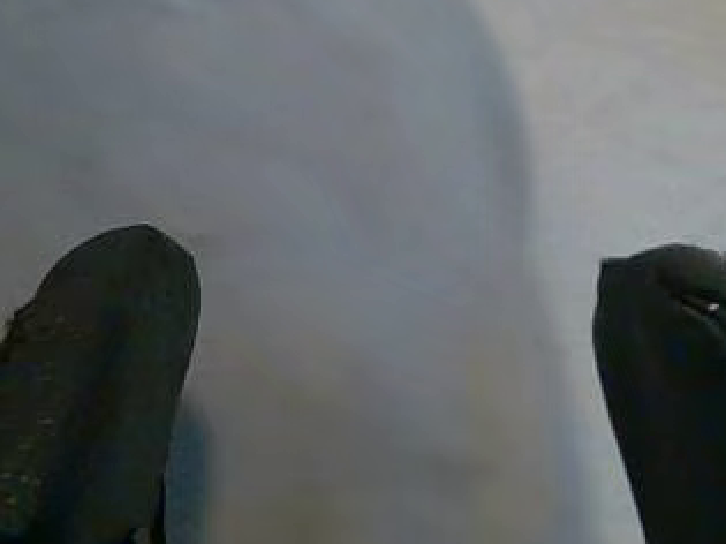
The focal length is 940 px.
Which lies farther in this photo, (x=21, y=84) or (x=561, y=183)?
(x=561, y=183)

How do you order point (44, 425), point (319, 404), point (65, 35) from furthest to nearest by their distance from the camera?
point (65, 35) → point (319, 404) → point (44, 425)

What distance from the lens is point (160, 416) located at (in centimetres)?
8.5

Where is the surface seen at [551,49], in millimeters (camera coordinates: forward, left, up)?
(566, -114, 134)

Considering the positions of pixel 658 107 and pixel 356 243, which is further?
pixel 658 107

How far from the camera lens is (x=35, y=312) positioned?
3.30 inches

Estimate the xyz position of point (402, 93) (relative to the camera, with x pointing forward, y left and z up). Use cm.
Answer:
(20.5, -0.8, 3.9)

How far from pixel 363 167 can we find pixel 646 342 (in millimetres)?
91

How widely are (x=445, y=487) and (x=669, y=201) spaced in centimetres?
32.9

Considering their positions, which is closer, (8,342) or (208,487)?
(8,342)

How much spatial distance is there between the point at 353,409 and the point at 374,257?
1.38 inches

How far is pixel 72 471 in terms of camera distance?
65mm

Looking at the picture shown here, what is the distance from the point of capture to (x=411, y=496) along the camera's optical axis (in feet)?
0.42

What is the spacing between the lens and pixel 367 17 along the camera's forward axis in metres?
0.22

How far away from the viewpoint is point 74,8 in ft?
0.51

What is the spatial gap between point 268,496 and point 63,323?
4.6cm

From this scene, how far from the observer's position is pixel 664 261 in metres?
0.10

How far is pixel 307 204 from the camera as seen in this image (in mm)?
157

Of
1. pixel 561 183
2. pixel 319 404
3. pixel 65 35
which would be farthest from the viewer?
pixel 561 183

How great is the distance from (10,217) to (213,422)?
3.9 centimetres

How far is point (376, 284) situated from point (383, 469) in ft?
0.11

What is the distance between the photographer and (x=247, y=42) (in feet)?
0.58

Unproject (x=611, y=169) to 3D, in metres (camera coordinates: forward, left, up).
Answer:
(0.456, -0.119, 0.049)
